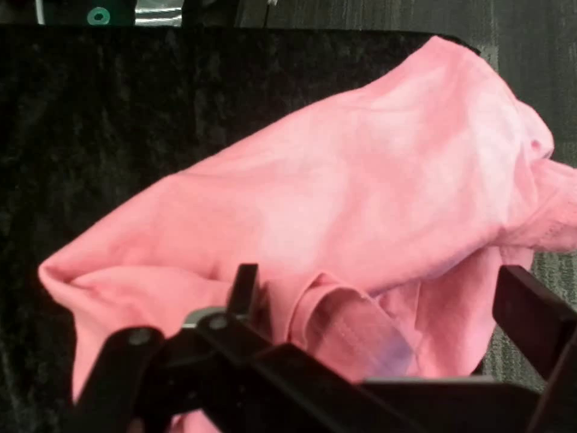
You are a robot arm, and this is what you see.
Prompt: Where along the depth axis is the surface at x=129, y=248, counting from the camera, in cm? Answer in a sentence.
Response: I'd estimate 19.4 cm.

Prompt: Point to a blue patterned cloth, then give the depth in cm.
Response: This photo doesn't show any blue patterned cloth.

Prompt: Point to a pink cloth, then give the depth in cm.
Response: x=330, y=193, 19.5 cm

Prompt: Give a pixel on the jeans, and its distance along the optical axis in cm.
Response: I can't find the jeans in this picture.

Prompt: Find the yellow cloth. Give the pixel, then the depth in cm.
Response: I can't find the yellow cloth in this picture.

